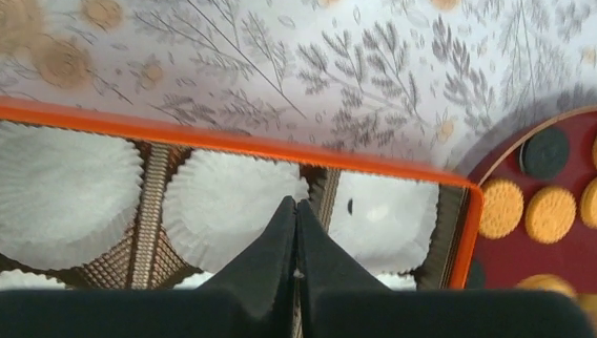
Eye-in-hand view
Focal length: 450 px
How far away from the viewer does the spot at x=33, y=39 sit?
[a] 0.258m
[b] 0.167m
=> a
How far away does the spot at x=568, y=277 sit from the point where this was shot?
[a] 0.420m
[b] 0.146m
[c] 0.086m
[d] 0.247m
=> a
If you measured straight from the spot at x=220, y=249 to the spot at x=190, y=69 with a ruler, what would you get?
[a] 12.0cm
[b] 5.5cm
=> a
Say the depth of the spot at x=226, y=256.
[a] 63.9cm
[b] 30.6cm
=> b
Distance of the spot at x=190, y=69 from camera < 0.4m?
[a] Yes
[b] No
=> a
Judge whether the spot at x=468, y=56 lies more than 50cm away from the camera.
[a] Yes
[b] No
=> b
